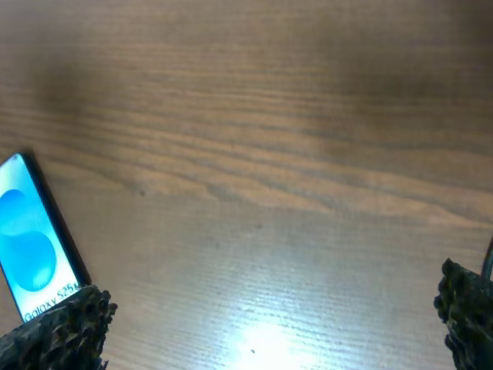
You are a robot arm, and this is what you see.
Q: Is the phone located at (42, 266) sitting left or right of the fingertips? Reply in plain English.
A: From the hand's current position, the phone located at (42, 266) is to the left.
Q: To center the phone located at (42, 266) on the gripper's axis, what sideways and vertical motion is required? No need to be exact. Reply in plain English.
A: The alignment correction needed for the phone located at (42, 266) in gripper coordinates is 8 in left and 5 in down.
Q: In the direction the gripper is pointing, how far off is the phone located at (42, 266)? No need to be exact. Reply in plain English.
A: The along-axis distance from the fingertips to the phone located at (42, 266) works out to 7 in.
